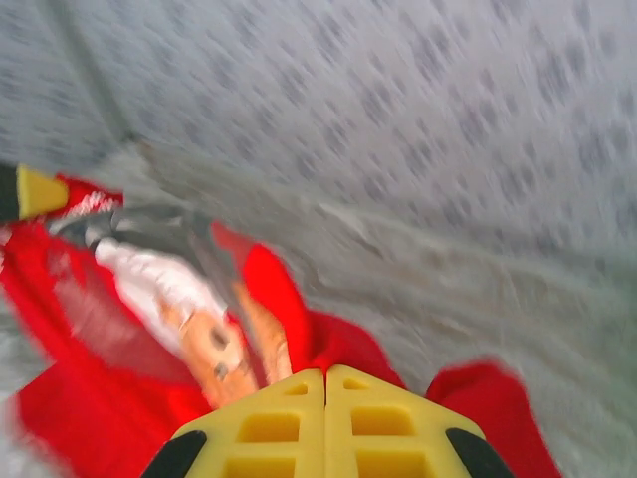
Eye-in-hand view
[INFO] the point at (295, 133) distance from lens (cm): 55.7
[INFO] the point at (141, 281) distance from viewpoint (cm): 22.0
[INFO] range to the point at (616, 87) (cm): 32.5
[INFO] farther from viewpoint the point at (607, 147) vs the point at (31, 272): point at (607, 147)
[INFO] depth diff the point at (234, 214) - the point at (620, 340) (cm): 18.2
